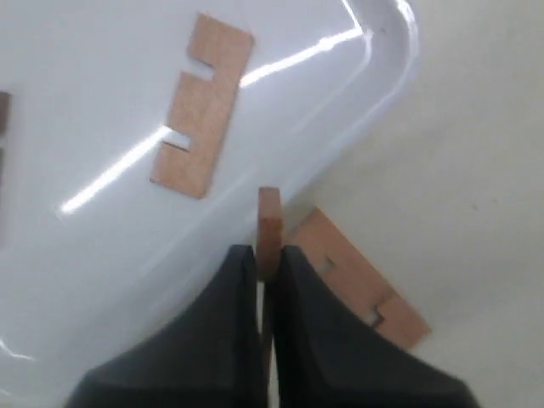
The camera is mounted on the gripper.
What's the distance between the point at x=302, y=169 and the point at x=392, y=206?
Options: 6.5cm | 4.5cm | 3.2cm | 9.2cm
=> 4.5cm
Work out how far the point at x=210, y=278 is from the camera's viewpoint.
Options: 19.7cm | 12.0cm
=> 19.7cm
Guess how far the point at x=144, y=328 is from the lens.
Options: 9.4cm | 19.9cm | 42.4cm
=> 19.9cm
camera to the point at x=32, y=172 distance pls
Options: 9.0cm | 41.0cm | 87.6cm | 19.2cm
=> 19.2cm
